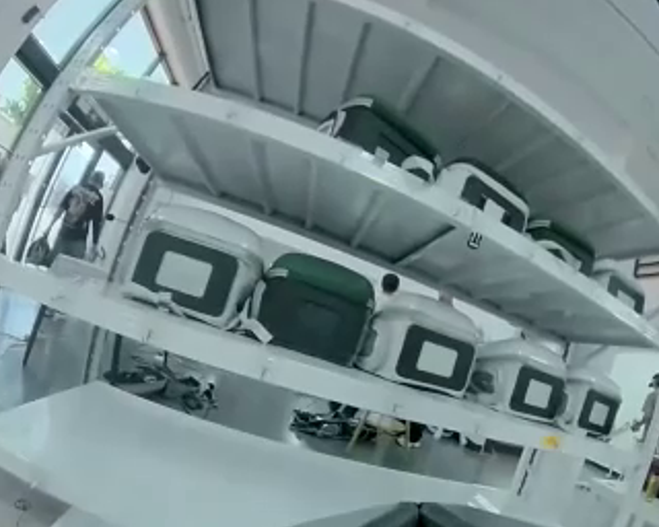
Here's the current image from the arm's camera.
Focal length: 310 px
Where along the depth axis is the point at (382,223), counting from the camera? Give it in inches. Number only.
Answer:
35.8
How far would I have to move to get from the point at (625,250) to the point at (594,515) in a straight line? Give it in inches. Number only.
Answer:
57.3
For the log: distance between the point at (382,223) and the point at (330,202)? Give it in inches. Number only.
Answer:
6.1
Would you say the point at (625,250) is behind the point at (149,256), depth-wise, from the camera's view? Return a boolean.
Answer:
True
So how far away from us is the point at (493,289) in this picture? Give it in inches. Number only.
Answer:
39.6
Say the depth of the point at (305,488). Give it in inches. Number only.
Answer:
29.9
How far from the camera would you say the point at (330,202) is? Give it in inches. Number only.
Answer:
35.9
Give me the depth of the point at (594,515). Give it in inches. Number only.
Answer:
34.5
